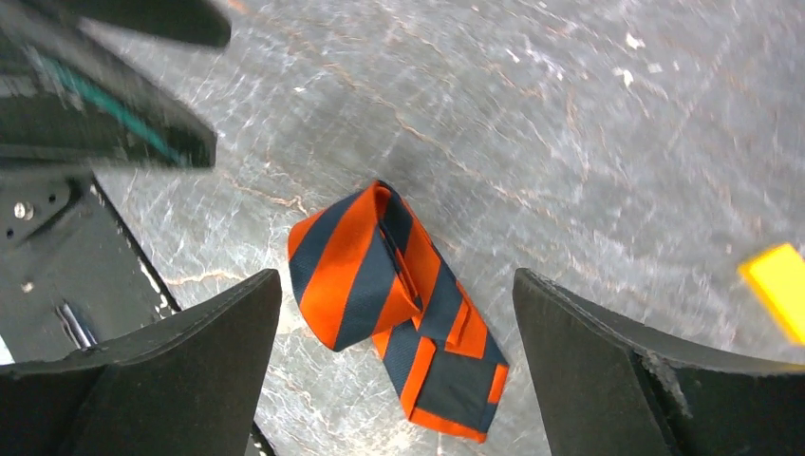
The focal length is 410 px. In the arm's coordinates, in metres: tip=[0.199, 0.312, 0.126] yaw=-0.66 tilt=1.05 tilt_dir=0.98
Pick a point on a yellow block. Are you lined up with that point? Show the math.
Yellow block: at (773, 273)
Spot straight below the gripper: (413, 281)
Error right in the picture ≈ 0.200 m
Error up in the picture ≈ 0.005 m
Picture right, in the arm's axes = (cos(yaw), sin(yaw)) = (cos(-0.66), sin(-0.66)) = (0.790, -0.613)
Picture up, in the arm's axes = (-sin(yaw), cos(yaw)) = (0.613, 0.790)
Move = error right × picture right + error up × picture up = 0.200 × (0.790, -0.613) + 0.005 × (0.613, 0.790) = (0.161, -0.119) m
New position = tip + move = (0.199, 0.312) + (0.161, -0.119) = (0.360, 0.193) m
Length of the move = √(0.161² + (-0.119)²) = 0.200 m
Lined up (within 0.02 m)? 0.200 ≥ 0.02, so no
